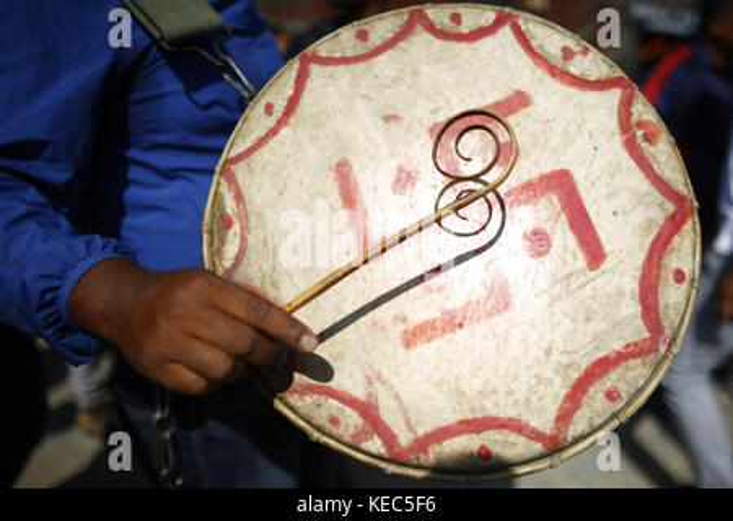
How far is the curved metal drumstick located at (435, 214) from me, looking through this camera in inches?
15.9
